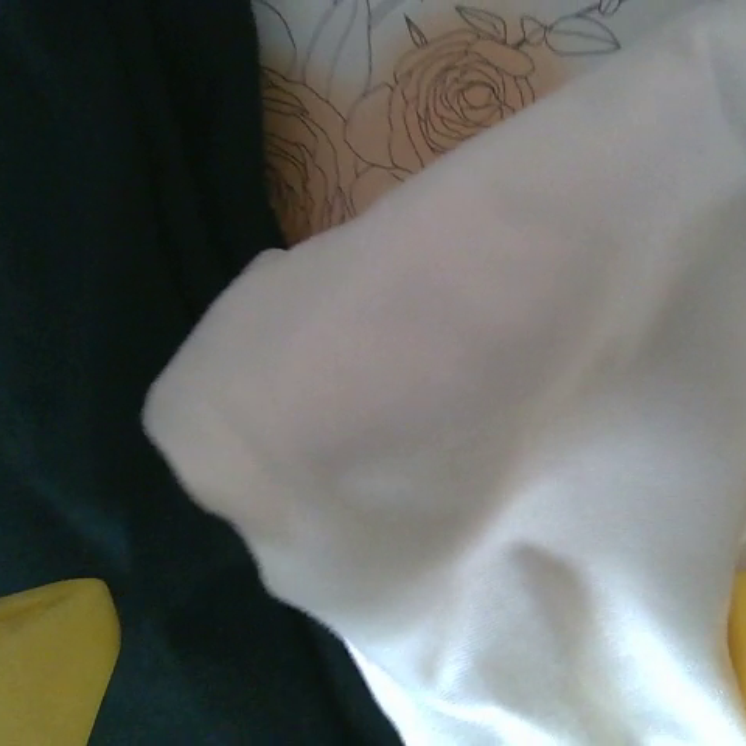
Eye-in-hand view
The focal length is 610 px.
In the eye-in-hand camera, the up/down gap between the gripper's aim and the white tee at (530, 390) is 3 cm up.
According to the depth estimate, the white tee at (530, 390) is 10 cm from the camera.
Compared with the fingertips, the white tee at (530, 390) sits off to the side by 2 cm right.
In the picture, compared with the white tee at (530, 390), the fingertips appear lower.
